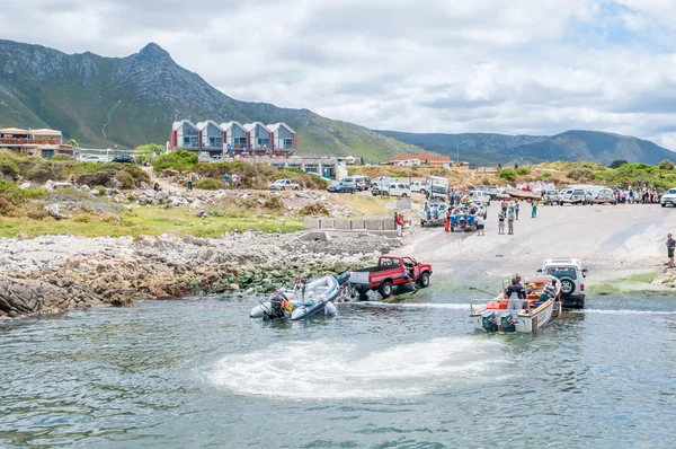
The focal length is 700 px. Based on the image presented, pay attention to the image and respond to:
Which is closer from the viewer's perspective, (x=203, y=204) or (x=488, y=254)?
(x=488, y=254)

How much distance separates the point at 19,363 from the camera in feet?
74.3

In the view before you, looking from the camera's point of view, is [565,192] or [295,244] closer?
[295,244]

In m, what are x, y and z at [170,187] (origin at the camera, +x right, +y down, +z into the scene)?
(-17.57, -3.85, 73.56)

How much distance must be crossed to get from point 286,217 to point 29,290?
30.6m

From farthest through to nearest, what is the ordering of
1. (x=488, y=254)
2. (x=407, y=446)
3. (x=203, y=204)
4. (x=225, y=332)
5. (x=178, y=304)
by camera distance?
(x=203, y=204), (x=488, y=254), (x=178, y=304), (x=225, y=332), (x=407, y=446)

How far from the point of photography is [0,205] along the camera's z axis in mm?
49469

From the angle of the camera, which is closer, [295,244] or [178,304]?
[178,304]

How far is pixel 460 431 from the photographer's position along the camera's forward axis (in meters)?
16.8

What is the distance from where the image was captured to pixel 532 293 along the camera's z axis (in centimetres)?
2911

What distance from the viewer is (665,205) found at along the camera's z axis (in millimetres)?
66062

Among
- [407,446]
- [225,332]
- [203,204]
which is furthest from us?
[203,204]

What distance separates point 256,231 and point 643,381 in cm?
3395

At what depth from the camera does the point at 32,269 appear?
34.4m

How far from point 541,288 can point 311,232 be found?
22838mm

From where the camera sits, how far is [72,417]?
18109mm

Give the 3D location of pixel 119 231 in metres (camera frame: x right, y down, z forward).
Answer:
(-14.00, 0.47, 44.97)

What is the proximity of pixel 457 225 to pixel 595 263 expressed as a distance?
1363cm

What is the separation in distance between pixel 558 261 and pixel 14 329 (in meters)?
23.1

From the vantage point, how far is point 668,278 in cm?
3453

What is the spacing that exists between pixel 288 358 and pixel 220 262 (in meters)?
18.6

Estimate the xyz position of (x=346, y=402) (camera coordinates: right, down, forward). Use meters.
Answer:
(0.23, 4.78, 18.86)

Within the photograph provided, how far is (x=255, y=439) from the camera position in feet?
54.4
